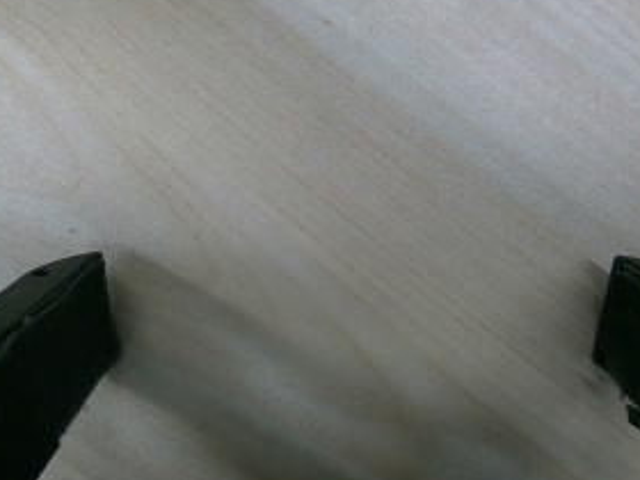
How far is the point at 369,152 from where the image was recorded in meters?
0.095

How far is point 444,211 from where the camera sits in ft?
0.316

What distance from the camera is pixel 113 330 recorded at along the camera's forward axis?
9.4 cm

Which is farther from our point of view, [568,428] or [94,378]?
[568,428]

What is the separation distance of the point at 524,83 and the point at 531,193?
2.1cm

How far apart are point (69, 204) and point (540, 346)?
0.317 ft

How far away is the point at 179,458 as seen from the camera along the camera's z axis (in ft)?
0.330

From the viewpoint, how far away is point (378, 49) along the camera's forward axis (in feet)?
0.308

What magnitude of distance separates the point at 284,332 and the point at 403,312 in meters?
0.024

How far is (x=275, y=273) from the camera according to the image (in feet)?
0.319

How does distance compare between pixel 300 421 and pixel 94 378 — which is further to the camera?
pixel 300 421

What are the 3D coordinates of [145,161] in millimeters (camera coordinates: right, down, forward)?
(-34, -15, 96)

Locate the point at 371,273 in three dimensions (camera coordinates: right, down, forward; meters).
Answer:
(0.010, 0.006, 0.097)

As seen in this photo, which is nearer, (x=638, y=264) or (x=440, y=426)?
(x=638, y=264)

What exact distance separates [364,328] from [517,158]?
0.044 meters

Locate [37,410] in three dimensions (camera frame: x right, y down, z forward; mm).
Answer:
(-38, 23, 65)

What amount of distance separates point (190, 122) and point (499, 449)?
8.9 centimetres

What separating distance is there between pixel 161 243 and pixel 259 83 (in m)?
0.036

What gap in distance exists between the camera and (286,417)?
0.327 feet

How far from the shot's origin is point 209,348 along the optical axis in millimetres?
99

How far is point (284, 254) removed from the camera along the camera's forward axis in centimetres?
9.7
